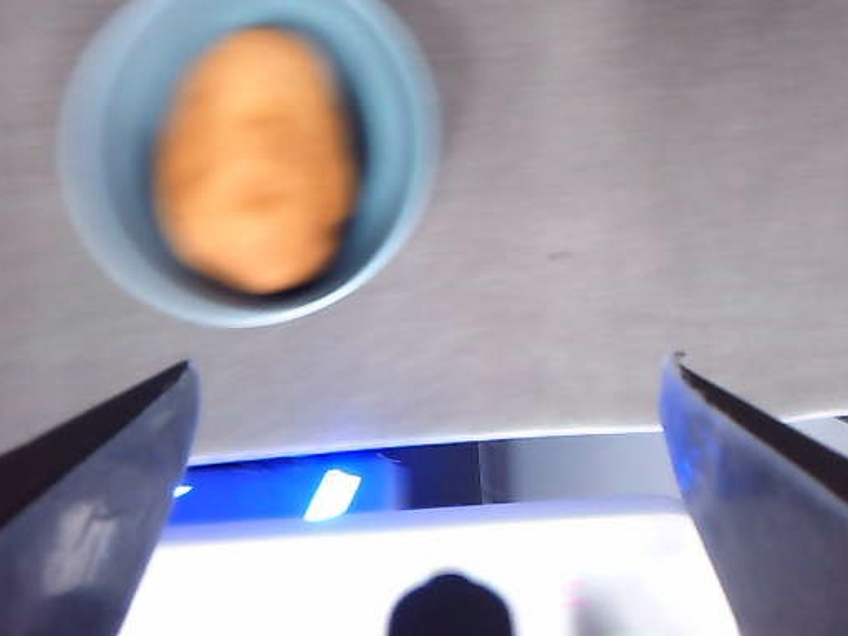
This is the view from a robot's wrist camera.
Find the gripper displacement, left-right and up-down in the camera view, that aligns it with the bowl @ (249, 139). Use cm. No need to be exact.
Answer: left: 6, then up: 1
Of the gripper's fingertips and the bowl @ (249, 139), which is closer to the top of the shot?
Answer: the bowl @ (249, 139)
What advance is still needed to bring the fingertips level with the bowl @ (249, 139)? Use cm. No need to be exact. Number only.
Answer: 12
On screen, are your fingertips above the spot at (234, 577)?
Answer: yes
